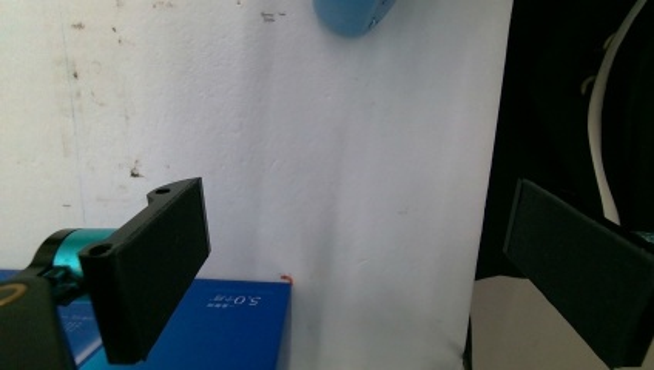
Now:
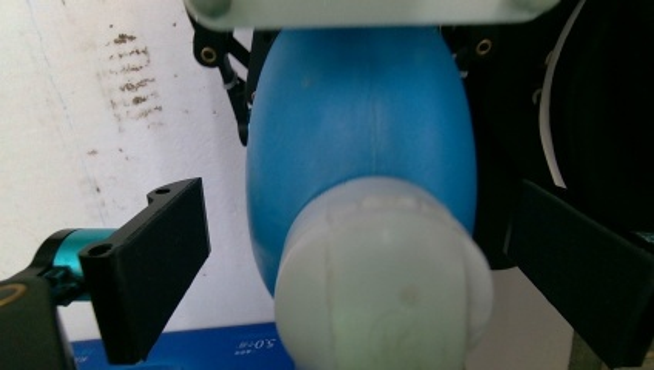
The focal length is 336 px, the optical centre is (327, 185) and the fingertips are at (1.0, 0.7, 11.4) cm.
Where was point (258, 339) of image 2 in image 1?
[239, 295]
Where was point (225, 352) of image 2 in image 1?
[197, 302]
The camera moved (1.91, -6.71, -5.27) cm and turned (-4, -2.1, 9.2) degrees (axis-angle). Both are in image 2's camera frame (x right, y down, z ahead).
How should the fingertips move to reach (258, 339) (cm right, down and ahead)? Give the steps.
Match in image 1: (239, 295)
Lens distortion: small
With the camera's turn undone = (239, 295) rotated by (4, 2.1, -9.2) degrees = (270, 280)
Shift in y = 280 - 339 = -59 px
Pixels from centre = 280 - 185 = 95 px
Depth = (focal length * move down - pixels from centre * move ahead) / shift = (336 * (-6.71) - 95 * (-5.27)) / (-59) = (-2254.56 - (-500.65)) / (-59) = -1753.91 / (-59) = 29.7 cm
Right of the camera ~ -6.1 cm
Down from the camera ~ 13.8 cm
From the fingertips = (right, down, depth) - fingertips = (-6.1, 13.8, 29.7) - (1.0, 0.7, 11.4) = (-7.1, 13.1, 18.3) cm
Is that point where the fingertips would close? no
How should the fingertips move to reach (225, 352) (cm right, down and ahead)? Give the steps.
Match in image 1: (197, 302)
Lens distortion: small
With the camera's turn undone = (197, 302) rotated by (4, 2.1, -9.2) degrees = (231, 293)
Shift in y = 293 - 352 = -59 px
Pixels from centre = 293 - 185 = 108 px
Depth = (focal length * move down - pixels from centre * move ahead) / shift = (336 * (-6.71) - 108 * (-5.27)) / (-59) = (-2254.56 - (-569.16)) / (-59) = -1685.4 / (-59) = 28.6 cm
Right of the camera = (x - centre x) * depth / focal length = (225 - 327) * 28.6 / 336 = -8.7 cm
Down from the camera = (y - centre y) * depth / focal length = (352 - 185) * 28.6 / 336 = 14.2 cm
From the fingertips = (right, down, depth) - fingertips = (-8.7, 14.2, 28.6) - (1.0, 0.7, 11.4) = (-9.7, 13.5, 17.2) cm
Is that point where the fingertips would close? no
